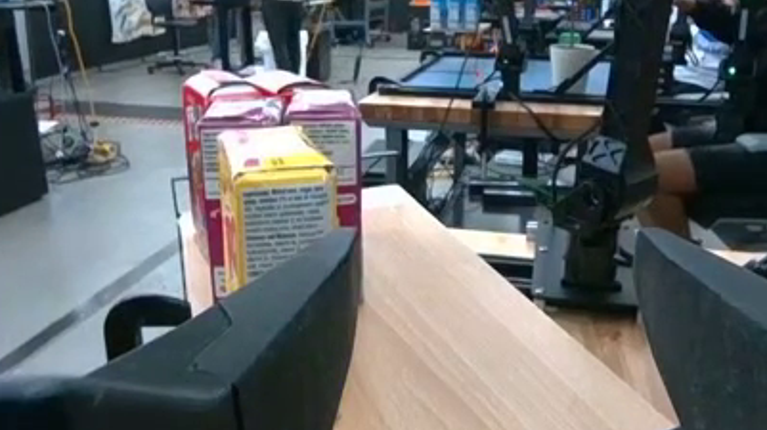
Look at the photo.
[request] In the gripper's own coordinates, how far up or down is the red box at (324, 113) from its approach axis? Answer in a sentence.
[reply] The gripper should go 44 millimeters down.
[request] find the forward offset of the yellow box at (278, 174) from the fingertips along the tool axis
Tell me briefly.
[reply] 130 millimeters along the approach axis.
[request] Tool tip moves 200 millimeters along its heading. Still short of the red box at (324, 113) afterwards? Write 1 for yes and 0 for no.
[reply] 1
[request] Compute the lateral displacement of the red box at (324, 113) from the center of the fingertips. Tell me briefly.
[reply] About 82 millimeters left.
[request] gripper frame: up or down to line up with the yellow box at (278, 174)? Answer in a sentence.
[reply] You'd move down.
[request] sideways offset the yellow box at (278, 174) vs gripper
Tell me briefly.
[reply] 79 millimeters left, approximately.
